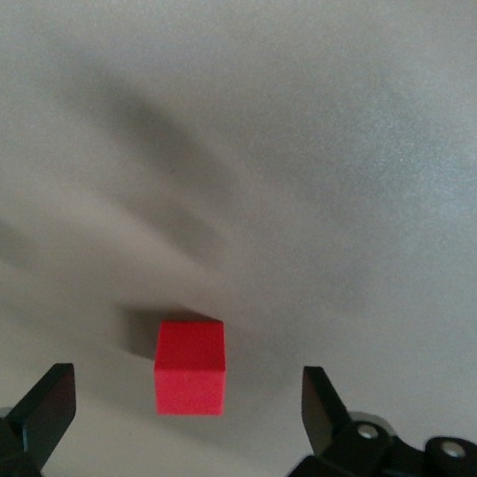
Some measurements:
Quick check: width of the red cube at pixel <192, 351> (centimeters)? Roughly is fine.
3 cm

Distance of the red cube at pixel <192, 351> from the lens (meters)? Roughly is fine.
0.19 m

